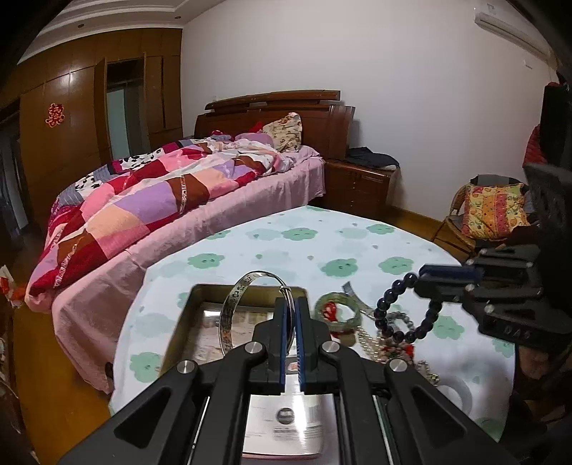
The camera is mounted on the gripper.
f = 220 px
please estimate depth for the surface at 393,351
Measure in metres. Reply in plain English.
Answer: Approximately 0.22 metres.
Which one is less deep in the scene, the surface at 269,358 or the surface at 234,105? Reply in plain English.
Answer: The surface at 269,358 is the nearer one.
Range to the surface at 190,339, in metres? Reply in plain English.
Answer: 0.24 metres, roughly.
camera to the surface at 213,136 distance pls
Measure in metres. Reply in plain English.
Answer: Somewhere near 2.08 metres.
